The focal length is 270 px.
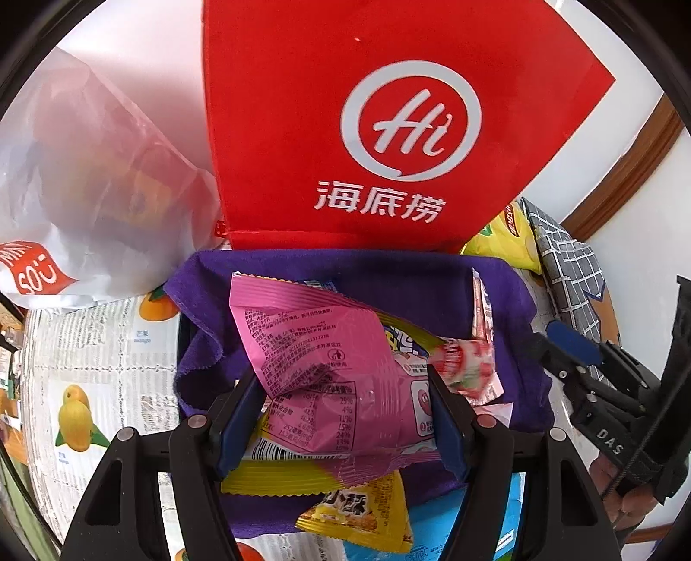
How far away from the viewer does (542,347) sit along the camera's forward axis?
14.1 cm

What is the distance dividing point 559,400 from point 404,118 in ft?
1.228

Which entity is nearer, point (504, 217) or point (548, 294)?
point (504, 217)

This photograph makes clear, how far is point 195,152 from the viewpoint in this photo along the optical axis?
0.210 m

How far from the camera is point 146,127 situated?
120mm

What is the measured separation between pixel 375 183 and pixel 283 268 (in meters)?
0.100

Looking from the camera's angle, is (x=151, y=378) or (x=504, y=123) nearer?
(x=504, y=123)

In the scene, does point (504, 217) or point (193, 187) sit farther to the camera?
point (504, 217)

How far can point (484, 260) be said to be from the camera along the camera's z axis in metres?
0.259

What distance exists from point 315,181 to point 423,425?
14.8cm

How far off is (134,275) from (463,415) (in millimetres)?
223

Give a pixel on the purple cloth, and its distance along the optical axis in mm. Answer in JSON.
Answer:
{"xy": [389, 276], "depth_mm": 248}

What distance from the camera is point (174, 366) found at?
0.181 meters

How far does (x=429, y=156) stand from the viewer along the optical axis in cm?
14.2

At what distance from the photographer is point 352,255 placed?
221 millimetres

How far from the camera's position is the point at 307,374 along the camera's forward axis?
91mm

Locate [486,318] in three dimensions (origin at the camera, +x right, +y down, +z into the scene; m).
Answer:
(0.142, 0.018, 0.230)

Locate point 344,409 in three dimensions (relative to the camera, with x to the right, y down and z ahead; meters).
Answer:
(0.001, 0.038, 0.086)

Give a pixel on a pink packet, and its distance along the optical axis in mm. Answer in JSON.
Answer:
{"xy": [328, 371], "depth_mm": 91}
